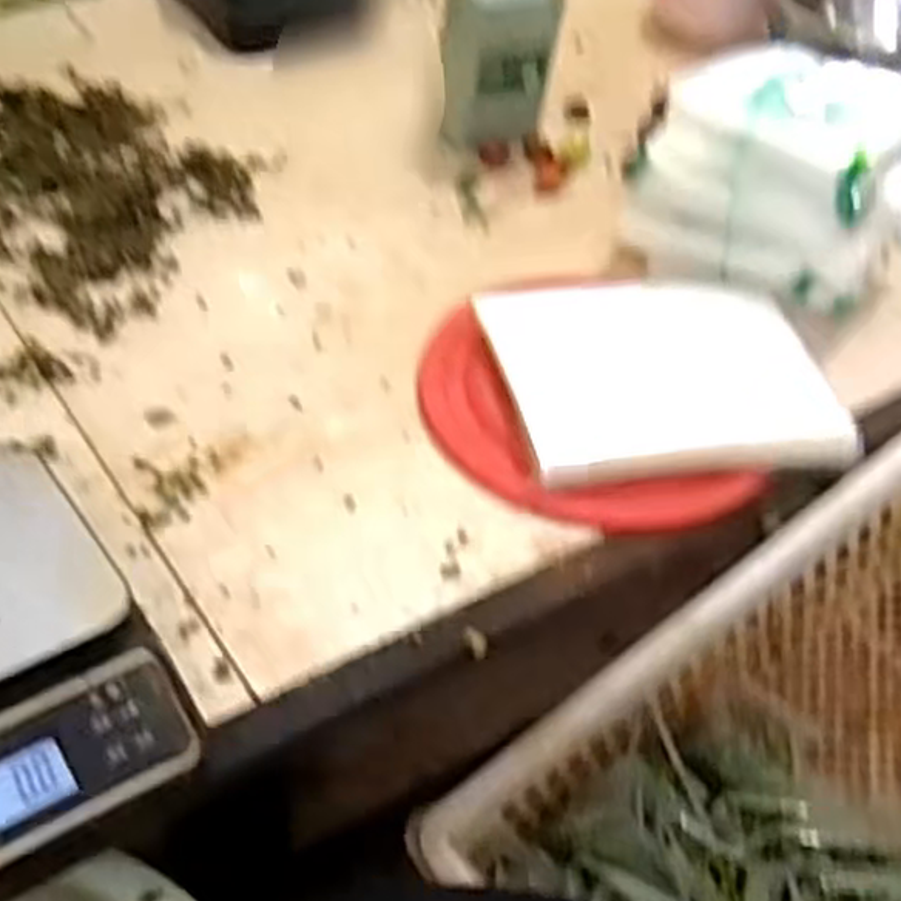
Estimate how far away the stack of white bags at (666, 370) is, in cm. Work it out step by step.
Edge pixels: (472, 300), (860, 456)
Actual size ≈ 26.6 cm
Size in pixels = √((860 − 472)² + (456 − 300)²) = 418 px
Focal length ≈ 1100 px
Distance from the camera = focal length × actual size ÷ size in pixels = 1100 × 26.6 ÷ 418 = 70.0 cm
